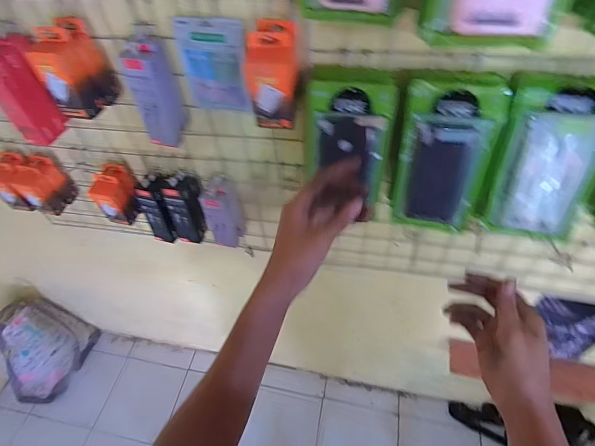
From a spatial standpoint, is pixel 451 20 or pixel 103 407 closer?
pixel 451 20

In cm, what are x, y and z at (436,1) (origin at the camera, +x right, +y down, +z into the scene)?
(13.0, -20.8, 34.7)

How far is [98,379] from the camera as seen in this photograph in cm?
151.3

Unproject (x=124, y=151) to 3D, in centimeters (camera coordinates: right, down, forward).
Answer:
(-34.7, -14.5, 72.8)

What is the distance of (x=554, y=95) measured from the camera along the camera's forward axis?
449 mm

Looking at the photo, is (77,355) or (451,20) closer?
(451,20)

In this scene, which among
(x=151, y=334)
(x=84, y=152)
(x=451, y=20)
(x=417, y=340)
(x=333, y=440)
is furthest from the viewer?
(x=151, y=334)

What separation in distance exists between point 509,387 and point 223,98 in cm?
53.0

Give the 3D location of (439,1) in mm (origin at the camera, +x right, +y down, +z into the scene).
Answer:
(133, -208, 346)

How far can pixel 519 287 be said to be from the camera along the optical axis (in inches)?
33.68

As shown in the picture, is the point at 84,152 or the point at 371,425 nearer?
the point at 84,152

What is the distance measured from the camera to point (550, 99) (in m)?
0.45

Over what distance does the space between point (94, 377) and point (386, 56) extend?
165.3cm

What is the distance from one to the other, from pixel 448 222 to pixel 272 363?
3.779 feet

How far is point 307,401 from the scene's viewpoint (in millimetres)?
1445

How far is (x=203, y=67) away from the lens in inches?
21.23

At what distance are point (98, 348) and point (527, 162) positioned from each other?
66.60 inches

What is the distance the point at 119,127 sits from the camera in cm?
67.0

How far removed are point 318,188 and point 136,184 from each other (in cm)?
50.1

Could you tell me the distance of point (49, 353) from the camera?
1387 millimetres

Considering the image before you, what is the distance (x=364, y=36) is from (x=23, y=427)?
1.78 meters

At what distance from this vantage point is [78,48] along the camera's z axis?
20.67 inches

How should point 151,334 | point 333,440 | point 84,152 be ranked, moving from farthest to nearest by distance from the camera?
1. point 151,334
2. point 333,440
3. point 84,152
